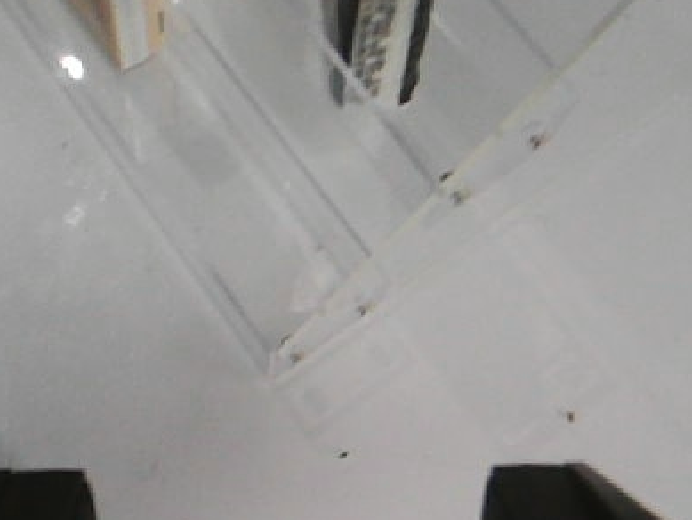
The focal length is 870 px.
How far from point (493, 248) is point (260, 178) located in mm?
99

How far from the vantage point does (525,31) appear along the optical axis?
1.327ft

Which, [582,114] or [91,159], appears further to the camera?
[582,114]

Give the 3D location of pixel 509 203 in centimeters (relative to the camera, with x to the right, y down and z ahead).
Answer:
(6.7, -2.3, 37.3)

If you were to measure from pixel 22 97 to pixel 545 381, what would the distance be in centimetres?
24.2

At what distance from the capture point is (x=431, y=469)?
330 millimetres

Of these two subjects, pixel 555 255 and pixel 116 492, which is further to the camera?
pixel 555 255

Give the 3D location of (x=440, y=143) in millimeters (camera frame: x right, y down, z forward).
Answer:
(40, -49, 379)

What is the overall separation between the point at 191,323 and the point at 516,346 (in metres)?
0.128

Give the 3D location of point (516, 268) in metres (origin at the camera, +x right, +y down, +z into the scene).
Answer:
(0.069, 0.003, 0.363)

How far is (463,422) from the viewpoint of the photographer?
0.337m

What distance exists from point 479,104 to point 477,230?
5.9 centimetres

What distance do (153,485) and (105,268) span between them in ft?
0.285

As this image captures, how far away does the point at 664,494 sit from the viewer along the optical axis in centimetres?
33.8

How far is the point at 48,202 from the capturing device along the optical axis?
13.62 inches

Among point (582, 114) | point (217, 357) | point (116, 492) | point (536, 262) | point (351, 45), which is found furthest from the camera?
point (582, 114)

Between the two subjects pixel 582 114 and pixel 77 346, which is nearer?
pixel 77 346

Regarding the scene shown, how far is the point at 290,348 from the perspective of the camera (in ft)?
1.090

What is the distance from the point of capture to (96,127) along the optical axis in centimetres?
36.0

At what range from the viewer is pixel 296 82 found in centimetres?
37.9

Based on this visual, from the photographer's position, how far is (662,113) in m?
0.398

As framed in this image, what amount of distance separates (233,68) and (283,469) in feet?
0.561

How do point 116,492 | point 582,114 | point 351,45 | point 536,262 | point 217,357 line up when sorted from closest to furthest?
1. point 351,45
2. point 116,492
3. point 217,357
4. point 536,262
5. point 582,114
